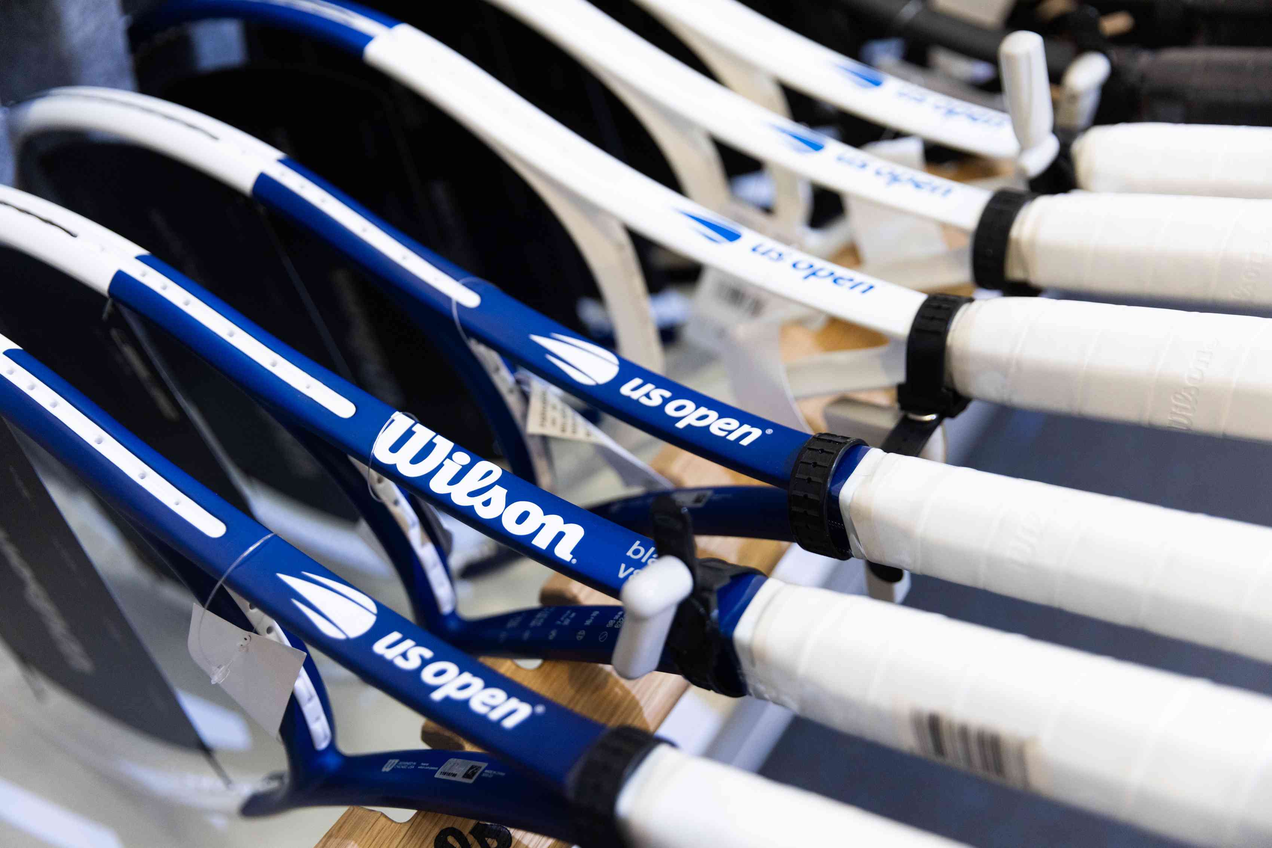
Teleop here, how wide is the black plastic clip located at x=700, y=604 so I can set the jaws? 0.028 m.
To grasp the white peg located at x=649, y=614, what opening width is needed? 0.016 m.
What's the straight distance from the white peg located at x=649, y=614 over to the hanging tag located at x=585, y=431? 0.159 m.
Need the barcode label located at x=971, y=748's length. 0.034 m.
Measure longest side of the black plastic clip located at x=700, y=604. 0.059 m.
